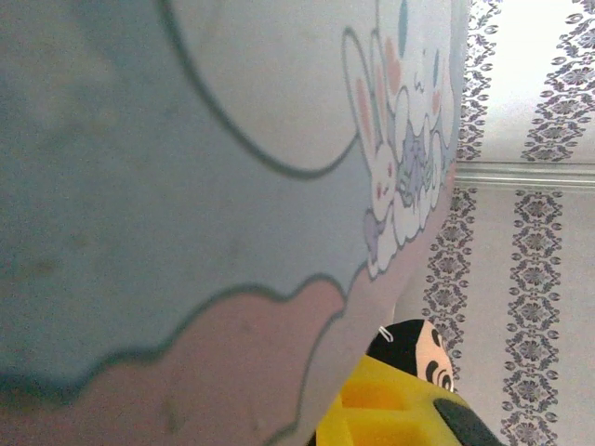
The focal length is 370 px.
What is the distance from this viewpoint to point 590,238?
1.917 feet

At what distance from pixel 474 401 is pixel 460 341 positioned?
0.092 meters

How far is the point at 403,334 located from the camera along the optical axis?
1.365 feet

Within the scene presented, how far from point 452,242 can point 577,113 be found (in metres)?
0.268

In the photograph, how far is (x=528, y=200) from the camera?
2.098ft

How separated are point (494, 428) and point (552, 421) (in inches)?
3.10

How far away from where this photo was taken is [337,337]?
0.220 ft

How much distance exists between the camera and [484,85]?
497 mm

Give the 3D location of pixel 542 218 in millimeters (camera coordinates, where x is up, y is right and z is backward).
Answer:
(12, 431, -621)

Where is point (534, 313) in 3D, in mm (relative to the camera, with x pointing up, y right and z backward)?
(-140, 388, -579)

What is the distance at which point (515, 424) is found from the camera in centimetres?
53.8

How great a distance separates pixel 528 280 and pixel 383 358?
0.352m

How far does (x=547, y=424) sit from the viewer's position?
1.722ft

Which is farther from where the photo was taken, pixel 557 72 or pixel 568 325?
pixel 568 325

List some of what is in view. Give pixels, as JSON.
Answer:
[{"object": "tin", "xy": [186, 186]}]

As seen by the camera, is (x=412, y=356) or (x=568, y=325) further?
(x=568, y=325)

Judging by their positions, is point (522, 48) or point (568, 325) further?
point (568, 325)

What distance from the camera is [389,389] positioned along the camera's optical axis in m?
0.071
